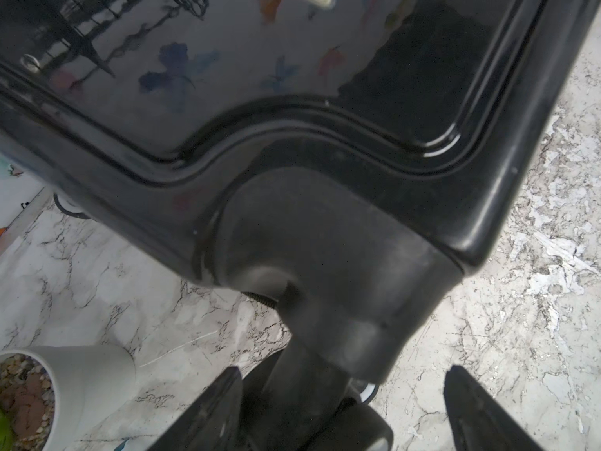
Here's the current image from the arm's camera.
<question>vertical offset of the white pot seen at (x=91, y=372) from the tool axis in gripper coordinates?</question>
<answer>down: 12.7 centimeters</answer>
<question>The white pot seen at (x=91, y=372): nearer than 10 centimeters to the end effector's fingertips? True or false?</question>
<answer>false</answer>
